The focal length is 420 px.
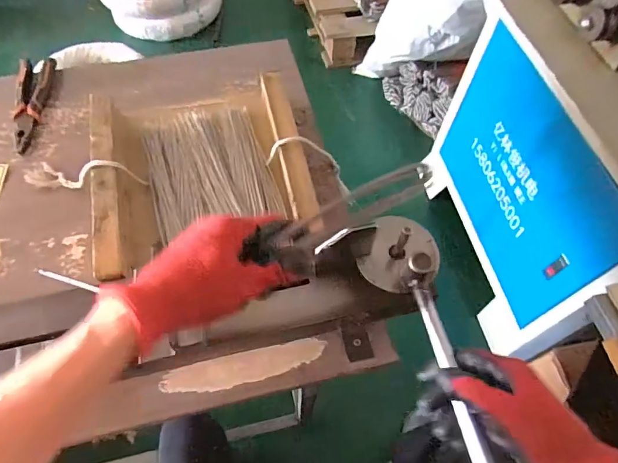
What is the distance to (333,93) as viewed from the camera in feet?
5.867

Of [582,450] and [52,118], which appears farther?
[52,118]

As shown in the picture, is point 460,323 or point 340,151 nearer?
point 460,323

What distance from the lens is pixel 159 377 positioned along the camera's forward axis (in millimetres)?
463

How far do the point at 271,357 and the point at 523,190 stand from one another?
2.465 feet

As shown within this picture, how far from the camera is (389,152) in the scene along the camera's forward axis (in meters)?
1.719

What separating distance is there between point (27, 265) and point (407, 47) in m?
1.350

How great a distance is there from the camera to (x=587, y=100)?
0.844 meters

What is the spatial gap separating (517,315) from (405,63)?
0.944 metres

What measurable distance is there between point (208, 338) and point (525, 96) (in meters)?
0.854

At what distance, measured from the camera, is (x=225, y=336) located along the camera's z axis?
44.6cm

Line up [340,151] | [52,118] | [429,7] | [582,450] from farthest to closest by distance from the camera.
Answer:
1. [340,151]
2. [429,7]
3. [52,118]
4. [582,450]

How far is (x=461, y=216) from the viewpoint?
123.5cm

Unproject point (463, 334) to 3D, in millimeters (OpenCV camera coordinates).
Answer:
(446, 298, 1222)

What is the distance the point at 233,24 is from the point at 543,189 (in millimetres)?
1391

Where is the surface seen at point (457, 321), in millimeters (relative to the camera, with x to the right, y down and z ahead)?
(437, 264, 1243)

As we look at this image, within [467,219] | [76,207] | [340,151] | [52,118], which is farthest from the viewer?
[340,151]

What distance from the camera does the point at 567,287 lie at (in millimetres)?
872

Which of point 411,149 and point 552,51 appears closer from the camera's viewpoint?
point 552,51

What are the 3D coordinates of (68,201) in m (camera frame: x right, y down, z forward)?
(-0.330, -0.041, 0.577)

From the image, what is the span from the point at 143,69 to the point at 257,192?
1.122 feet

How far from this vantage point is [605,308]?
2.208ft

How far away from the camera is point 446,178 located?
1.298 metres
